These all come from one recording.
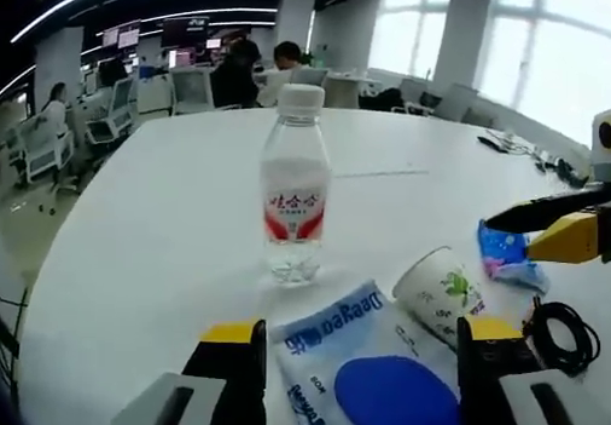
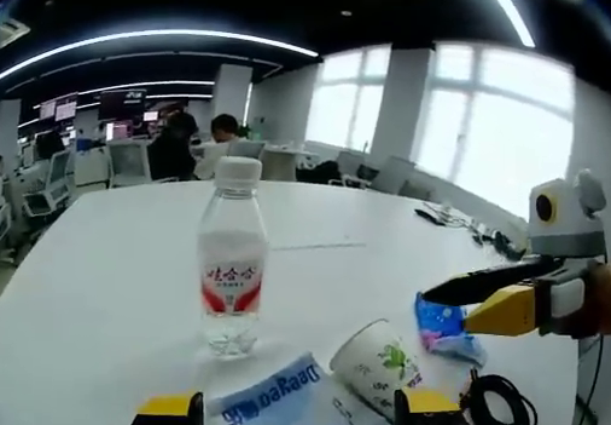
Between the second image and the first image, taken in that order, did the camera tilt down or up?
Down

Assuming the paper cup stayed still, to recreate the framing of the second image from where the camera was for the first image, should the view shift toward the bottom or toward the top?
Toward the top

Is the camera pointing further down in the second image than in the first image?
No

